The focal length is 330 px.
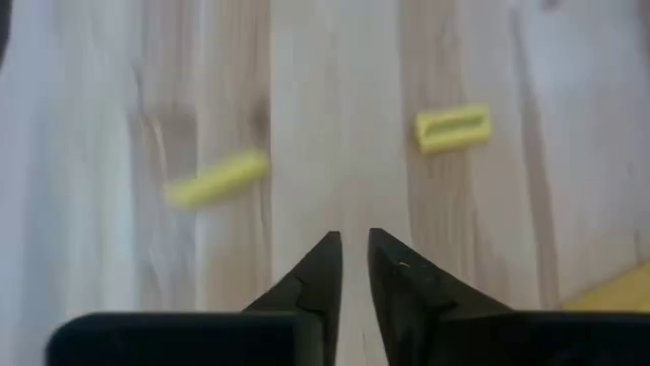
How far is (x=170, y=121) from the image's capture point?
0.631ft

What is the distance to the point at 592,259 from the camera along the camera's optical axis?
0.230 m

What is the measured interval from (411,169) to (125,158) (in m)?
0.172

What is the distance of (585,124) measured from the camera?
0.798ft

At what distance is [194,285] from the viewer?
0.602 feet

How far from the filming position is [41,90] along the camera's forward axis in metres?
0.182

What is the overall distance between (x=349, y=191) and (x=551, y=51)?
0.632ft

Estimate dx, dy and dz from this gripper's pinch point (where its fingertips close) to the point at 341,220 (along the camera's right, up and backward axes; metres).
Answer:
(-0.001, -0.002, -0.093)

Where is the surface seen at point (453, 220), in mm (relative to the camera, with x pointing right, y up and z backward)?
(83, -22, -215)

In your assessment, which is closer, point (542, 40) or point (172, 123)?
point (172, 123)

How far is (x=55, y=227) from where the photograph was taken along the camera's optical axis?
0.175m

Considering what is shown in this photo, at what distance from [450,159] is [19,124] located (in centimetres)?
25.5

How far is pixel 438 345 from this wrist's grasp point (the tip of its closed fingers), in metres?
0.055

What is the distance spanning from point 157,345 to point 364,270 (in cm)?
17.5

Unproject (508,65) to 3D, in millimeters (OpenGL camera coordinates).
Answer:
(132, 88, -238)

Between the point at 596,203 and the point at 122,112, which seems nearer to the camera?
the point at 122,112

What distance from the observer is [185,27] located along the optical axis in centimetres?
20.1

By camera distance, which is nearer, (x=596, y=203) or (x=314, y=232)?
(x=314, y=232)

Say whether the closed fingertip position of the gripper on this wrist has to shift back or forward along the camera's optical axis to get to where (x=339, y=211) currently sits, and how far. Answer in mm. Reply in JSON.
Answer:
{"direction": "forward", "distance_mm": 93}

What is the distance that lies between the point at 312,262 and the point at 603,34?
0.316 m

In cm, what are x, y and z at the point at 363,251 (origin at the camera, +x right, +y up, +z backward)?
(2.2, -4.0, -20.2)

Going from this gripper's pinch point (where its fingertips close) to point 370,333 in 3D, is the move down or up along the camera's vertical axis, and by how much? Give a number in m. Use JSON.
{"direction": "down", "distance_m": 0.070}

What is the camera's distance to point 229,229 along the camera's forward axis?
0.625 feet

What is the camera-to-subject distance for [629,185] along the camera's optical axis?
24.3 cm

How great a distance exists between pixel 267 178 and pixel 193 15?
0.366 ft
